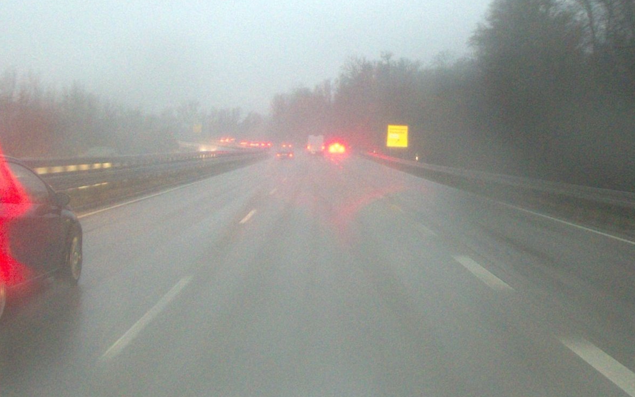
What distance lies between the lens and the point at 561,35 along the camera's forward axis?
3662 cm

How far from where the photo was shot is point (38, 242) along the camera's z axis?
8504mm

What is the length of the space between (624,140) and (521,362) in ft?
79.8

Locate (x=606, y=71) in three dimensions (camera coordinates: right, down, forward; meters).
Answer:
(9.82, -4.09, 29.03)

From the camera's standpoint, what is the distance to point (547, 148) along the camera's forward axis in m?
41.8

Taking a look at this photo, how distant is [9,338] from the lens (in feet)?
22.8

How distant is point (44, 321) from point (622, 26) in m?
21.6

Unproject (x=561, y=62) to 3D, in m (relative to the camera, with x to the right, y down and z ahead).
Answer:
(10.32, -5.48, 36.25)

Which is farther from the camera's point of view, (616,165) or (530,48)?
(530,48)

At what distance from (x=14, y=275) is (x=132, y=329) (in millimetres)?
1540

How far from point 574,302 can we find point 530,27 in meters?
30.4

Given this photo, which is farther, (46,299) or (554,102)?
(554,102)

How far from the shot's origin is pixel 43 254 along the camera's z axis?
824 cm

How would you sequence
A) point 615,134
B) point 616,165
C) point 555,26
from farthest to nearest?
1. point 555,26
2. point 616,165
3. point 615,134

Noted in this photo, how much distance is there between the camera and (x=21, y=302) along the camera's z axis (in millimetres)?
8069

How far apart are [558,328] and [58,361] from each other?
4.26 m

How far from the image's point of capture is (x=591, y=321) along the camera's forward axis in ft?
26.0

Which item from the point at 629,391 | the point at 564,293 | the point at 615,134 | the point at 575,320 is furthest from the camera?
the point at 615,134

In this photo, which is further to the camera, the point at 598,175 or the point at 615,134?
the point at 598,175

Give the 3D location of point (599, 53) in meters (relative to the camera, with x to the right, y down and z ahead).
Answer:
(9.39, -4.60, 28.49)

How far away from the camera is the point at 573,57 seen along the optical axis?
29.8 metres

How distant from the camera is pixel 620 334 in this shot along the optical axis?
745 centimetres

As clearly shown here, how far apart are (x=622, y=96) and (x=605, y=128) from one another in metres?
1.19
